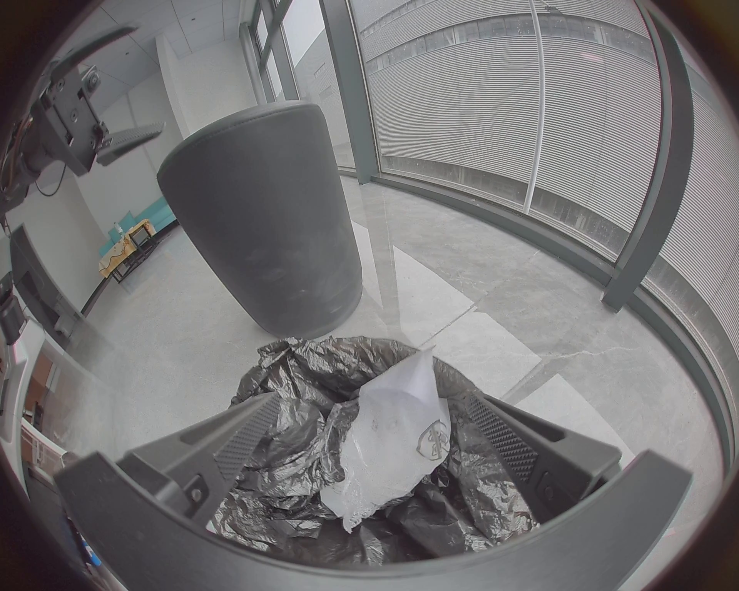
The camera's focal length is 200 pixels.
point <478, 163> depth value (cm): 68.4
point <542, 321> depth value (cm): 38.6
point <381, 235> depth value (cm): 76.1
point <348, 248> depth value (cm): 40.7
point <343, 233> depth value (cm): 37.6
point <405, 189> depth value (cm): 107.1
